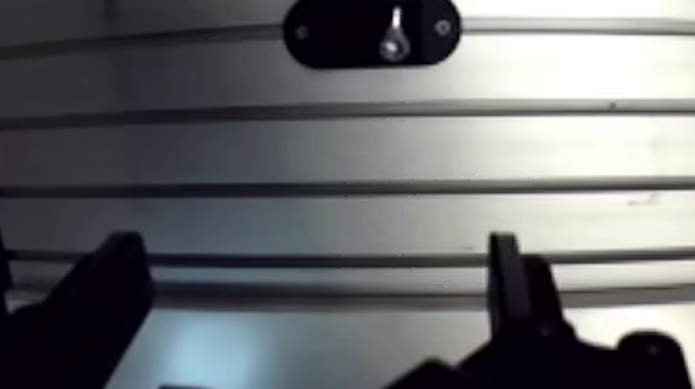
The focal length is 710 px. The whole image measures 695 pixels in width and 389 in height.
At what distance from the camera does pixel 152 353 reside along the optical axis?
495 millimetres

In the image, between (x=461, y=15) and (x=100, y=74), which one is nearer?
(x=461, y=15)

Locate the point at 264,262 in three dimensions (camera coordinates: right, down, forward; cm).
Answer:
(-5.6, 4.6, 47.3)

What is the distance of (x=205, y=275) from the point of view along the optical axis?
1.574 feet

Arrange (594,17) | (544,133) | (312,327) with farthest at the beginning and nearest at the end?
(312,327) → (544,133) → (594,17)

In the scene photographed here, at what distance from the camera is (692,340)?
44.0cm

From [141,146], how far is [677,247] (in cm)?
36.3

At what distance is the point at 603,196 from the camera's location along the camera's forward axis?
0.43 metres

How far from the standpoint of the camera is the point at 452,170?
1.422 ft

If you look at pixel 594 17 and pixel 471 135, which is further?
pixel 471 135

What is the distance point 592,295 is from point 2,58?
1.439 feet

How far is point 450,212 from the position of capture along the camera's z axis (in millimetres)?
443

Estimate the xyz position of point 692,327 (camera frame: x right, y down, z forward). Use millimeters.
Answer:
(233, 93, 437)

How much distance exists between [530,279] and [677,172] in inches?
12.62

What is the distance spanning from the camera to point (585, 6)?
389mm

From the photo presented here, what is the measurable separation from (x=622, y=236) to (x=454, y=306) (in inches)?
4.68

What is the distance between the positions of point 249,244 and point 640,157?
0.26 meters

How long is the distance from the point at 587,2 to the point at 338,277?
23.6 centimetres

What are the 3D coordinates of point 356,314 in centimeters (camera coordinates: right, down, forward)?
(0.5, 7.9, 46.3)

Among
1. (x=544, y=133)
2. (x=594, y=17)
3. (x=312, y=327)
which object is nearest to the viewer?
(x=594, y=17)

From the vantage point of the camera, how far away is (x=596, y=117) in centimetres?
41.1

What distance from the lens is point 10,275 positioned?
50.3cm

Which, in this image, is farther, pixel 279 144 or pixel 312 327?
pixel 312 327
